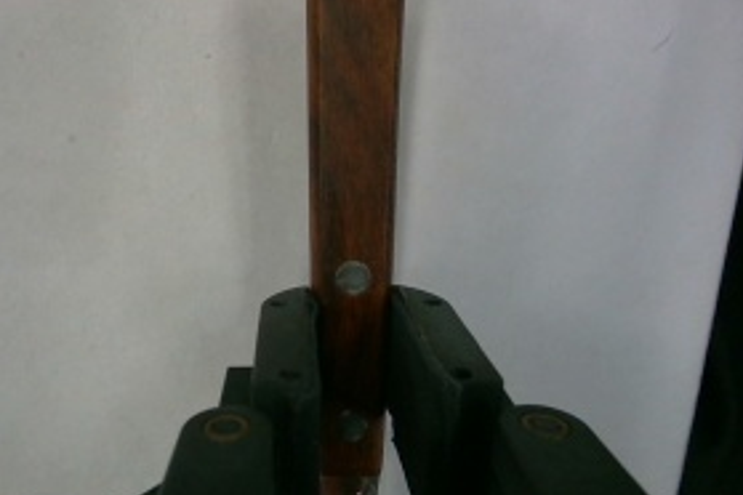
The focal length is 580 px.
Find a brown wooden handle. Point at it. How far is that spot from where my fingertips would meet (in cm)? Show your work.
Where the fingertips would meet: pixel (352, 334), depth ≈ 11.4 cm
Brown wooden handle: pixel (368, 94), depth ≈ 8.0 cm
Forward = object depth - fingertip depth = 8.0 - 11.4 = -3.4 cm
Right of the fingertips ≈ -0.1 cm
Down from the fingertips ≈ -3.5 cm
Straight-line distance = √(forward² + right² + down²) = √((-3.4)² + (-0.1)² + (-3.5)²) = 4.9 cm
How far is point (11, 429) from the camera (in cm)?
12.2
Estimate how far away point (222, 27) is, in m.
0.12
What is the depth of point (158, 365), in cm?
12.3
